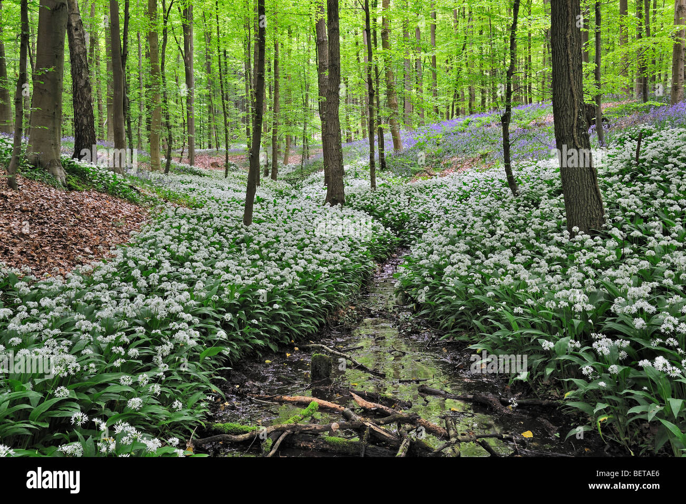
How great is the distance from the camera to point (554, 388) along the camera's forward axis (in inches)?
174

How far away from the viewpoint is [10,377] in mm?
3281

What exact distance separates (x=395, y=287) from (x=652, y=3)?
34.6 metres

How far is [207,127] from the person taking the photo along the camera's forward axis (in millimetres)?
42812

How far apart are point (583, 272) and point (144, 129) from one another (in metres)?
41.6

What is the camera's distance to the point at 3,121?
17859 mm

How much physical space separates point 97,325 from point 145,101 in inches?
738

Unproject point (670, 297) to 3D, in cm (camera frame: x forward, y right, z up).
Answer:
(438, 373, -52)

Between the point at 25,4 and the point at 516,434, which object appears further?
the point at 25,4

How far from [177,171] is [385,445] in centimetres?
2189

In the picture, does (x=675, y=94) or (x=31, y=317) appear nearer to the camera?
(x=31, y=317)

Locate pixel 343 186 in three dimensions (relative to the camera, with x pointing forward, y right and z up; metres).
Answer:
(14.87, 0.01, 2.53)

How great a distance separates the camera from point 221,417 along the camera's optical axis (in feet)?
13.7

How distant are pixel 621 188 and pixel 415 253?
184 inches

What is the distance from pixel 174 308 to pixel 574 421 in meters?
4.60

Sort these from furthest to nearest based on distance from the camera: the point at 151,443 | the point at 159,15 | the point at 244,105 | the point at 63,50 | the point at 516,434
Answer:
1. the point at 244,105
2. the point at 159,15
3. the point at 63,50
4. the point at 516,434
5. the point at 151,443

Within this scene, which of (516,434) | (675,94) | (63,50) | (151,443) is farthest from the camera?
(675,94)

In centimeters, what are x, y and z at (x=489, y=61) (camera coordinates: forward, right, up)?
(1057, 403, 523)

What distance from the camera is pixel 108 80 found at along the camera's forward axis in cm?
2155

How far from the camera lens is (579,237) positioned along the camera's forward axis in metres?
6.70

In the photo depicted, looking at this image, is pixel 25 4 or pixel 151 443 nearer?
pixel 151 443

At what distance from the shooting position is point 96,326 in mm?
4246

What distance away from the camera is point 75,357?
3.36m
